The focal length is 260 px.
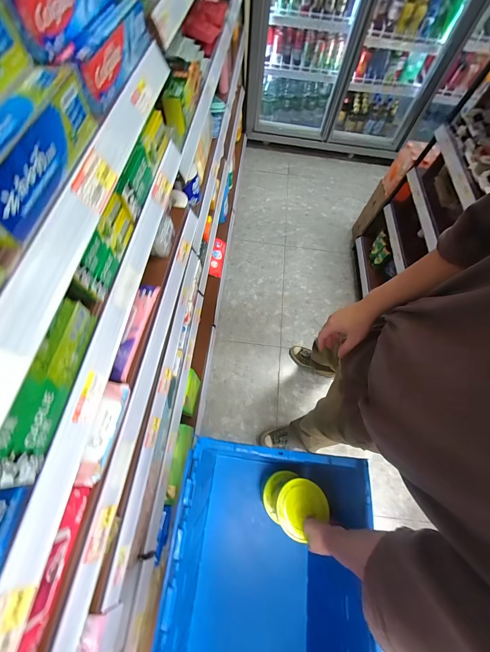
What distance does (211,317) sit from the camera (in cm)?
152.7

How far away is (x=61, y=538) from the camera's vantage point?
374mm

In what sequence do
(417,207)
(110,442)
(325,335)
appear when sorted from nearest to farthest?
(110,442)
(325,335)
(417,207)

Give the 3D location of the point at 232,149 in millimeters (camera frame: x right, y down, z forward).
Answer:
(-87, -1223, 1797)

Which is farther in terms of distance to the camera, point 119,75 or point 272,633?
point 272,633

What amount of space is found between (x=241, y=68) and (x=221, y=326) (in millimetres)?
1870

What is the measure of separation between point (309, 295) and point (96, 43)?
1.690 metres

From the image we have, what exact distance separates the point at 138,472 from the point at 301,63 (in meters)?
2.938

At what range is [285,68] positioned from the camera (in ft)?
6.914

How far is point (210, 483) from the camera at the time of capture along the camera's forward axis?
0.841 m

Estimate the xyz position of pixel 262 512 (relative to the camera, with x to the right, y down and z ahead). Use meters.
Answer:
(0.058, 0.635, 0.893)

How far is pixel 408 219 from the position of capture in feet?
5.096

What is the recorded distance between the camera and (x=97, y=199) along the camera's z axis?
0.992 feet

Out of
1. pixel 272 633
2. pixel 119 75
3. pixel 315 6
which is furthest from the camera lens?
pixel 315 6

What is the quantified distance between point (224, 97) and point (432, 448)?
1666mm

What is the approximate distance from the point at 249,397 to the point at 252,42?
2.547 meters

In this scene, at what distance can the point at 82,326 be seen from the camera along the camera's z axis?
340 mm

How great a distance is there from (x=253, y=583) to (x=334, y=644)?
0.287m

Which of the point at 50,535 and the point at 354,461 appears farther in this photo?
the point at 354,461

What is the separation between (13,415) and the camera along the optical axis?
0.256m

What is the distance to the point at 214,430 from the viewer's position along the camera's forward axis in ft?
4.623

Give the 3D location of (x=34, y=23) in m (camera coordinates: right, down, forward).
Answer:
(-0.214, -0.308, 0.262)
